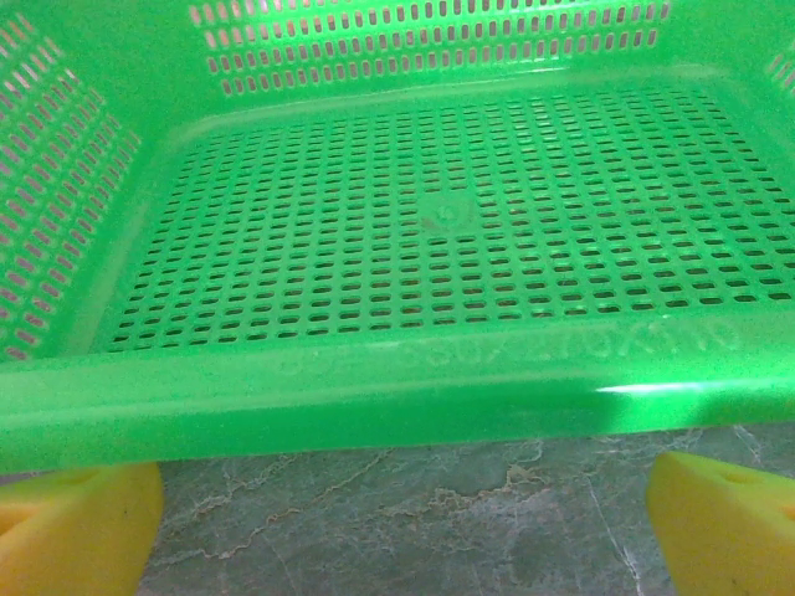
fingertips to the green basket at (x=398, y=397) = 1.9 centimeters
